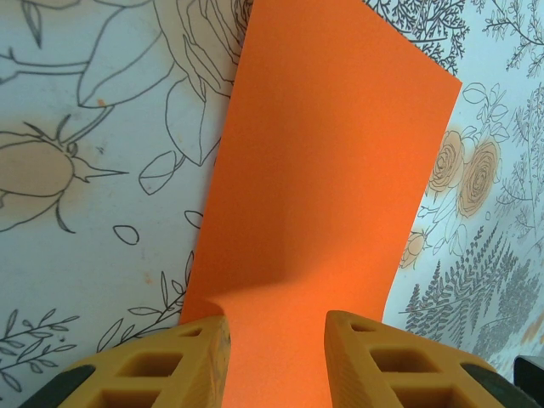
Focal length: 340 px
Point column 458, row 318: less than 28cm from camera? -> yes
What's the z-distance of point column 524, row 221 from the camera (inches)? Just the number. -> 9.3
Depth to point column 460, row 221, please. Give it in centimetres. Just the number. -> 16.9
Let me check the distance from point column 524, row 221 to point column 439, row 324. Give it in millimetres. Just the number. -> 108
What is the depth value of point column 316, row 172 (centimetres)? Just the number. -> 9.6
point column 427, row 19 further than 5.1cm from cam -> yes
